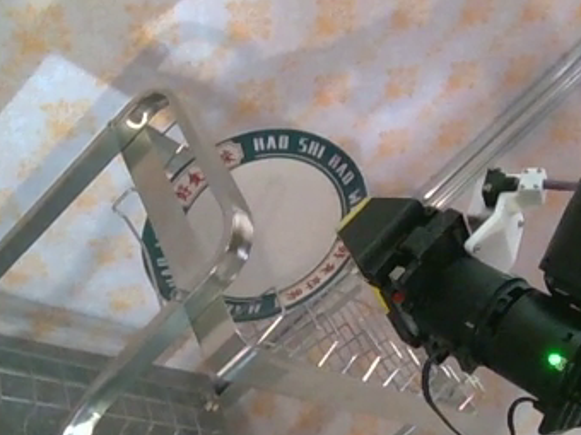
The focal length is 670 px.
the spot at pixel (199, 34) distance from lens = 663 millimetres
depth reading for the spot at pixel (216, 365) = 432 millimetres
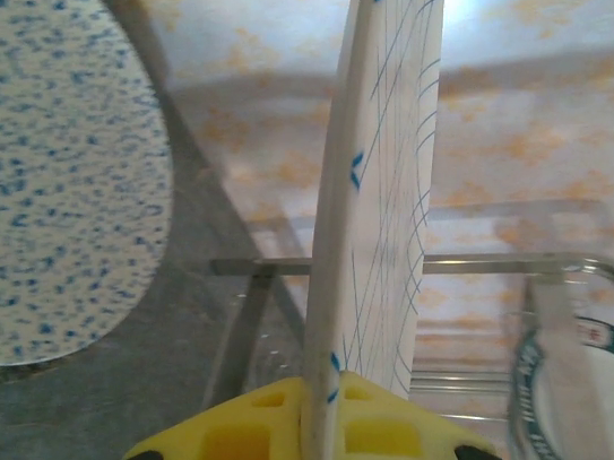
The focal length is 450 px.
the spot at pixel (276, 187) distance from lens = 534 millimetres
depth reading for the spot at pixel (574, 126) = 411 millimetres
